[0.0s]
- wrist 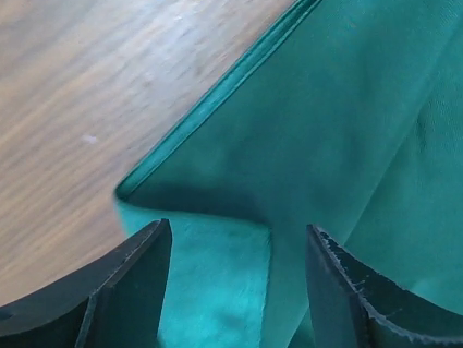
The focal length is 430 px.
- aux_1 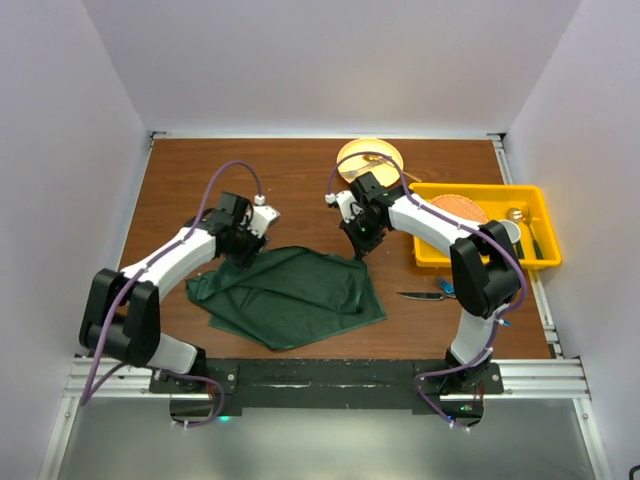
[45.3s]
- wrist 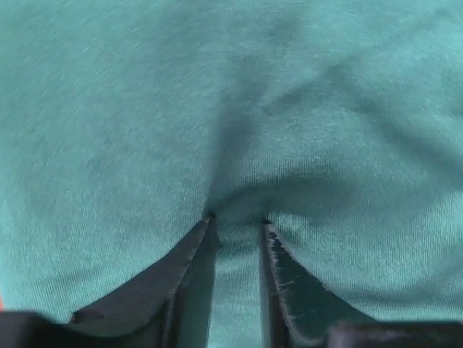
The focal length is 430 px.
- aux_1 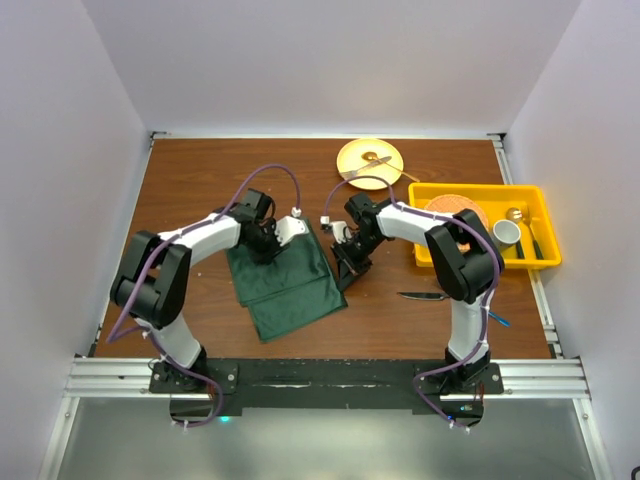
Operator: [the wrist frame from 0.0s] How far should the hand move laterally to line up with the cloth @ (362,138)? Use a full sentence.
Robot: Seen from the wrist camera, the cloth @ (362,138) is offset from the fingertips by 0.050 m to the right.
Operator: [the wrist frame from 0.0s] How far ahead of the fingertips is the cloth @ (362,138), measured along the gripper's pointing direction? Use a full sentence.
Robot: Only counting the approach direction, the cloth @ (362,138) is forward of the fingertip plane by 0.041 m.
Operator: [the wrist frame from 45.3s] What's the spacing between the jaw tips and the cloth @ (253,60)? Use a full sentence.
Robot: Distance from the claw tips to the cloth @ (253,60) is estimated at 0.059 m.
